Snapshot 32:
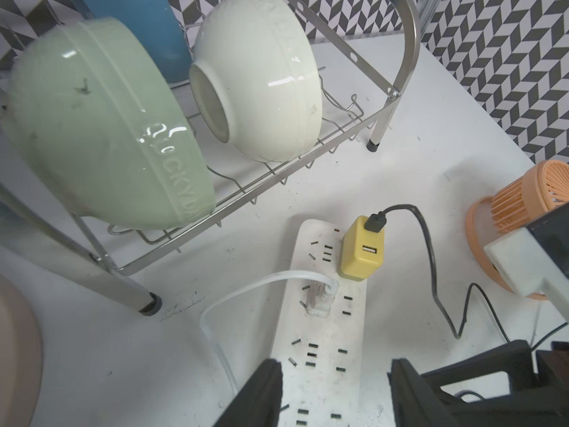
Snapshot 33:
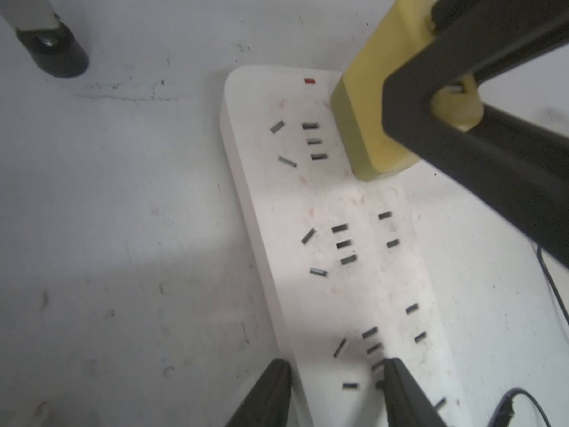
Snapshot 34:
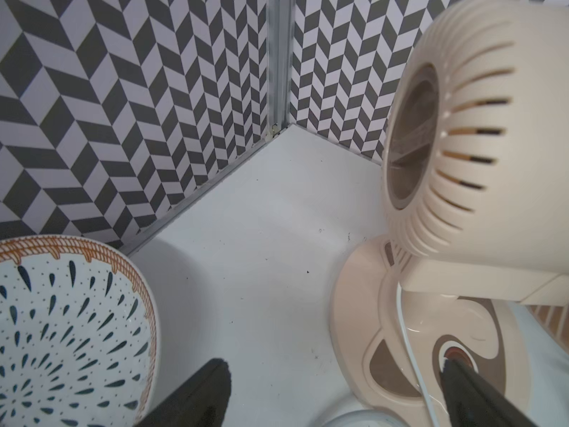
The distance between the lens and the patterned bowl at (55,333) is 22.2 cm.
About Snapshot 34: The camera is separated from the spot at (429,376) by 21.2 cm.
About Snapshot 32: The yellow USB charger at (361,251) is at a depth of 18.8 cm.
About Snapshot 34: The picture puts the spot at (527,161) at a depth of 7.2 cm.
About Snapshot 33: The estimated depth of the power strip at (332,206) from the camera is 10.0 cm.
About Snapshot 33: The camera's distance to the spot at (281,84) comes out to 10.7 cm.
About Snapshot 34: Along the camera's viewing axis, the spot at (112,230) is 32.6 cm out.
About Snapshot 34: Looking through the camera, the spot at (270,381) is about 22.2 cm away.
